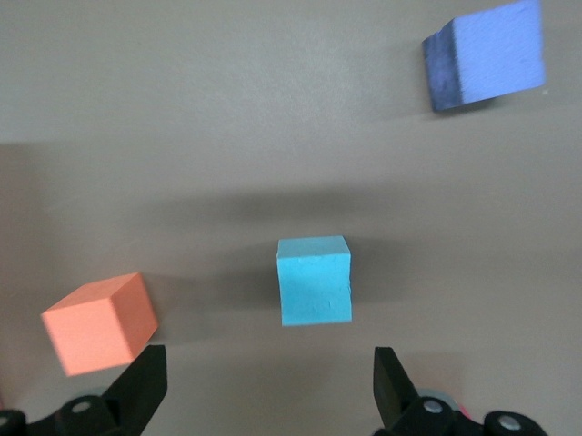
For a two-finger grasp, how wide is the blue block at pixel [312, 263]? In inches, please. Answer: 2.2 inches
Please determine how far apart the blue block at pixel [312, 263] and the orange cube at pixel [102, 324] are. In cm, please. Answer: 18.4 centimeters
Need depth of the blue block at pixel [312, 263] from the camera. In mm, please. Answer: 282 millimeters
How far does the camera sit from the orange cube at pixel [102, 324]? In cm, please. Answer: 29.4 centimeters
